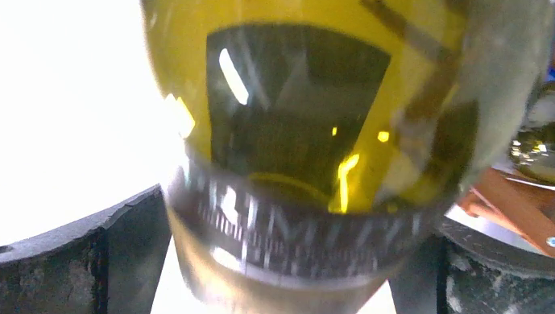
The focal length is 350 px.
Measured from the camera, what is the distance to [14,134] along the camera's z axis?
21.34 inches

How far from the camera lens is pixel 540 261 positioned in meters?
0.07

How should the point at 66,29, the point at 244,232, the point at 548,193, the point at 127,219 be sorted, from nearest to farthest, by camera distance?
1. the point at 244,232
2. the point at 127,219
3. the point at 548,193
4. the point at 66,29

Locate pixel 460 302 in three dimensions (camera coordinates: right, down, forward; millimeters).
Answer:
(40, 32, 75)

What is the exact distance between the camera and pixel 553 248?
24.4cm

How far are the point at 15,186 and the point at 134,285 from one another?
1.839 ft

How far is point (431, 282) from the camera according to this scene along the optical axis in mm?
90

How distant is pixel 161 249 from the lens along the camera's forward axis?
0.442 ft

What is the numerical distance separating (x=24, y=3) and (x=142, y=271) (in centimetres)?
60.8

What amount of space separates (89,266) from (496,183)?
257 mm

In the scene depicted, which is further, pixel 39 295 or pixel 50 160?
pixel 50 160

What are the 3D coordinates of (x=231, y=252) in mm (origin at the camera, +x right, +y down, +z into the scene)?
(-10, 20, 76)

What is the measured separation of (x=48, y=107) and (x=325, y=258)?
1.989ft

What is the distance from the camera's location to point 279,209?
0.06 meters

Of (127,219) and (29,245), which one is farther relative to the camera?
(127,219)

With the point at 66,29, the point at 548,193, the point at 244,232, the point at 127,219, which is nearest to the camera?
the point at 244,232

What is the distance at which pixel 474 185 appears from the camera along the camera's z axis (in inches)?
9.64

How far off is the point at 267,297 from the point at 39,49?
0.62 metres

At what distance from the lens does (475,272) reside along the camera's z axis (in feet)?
0.23

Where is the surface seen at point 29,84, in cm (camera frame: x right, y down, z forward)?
(-38.2, -11.2, 54.2)

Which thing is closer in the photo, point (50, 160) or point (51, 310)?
point (51, 310)

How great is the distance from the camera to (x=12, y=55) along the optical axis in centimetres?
53.8
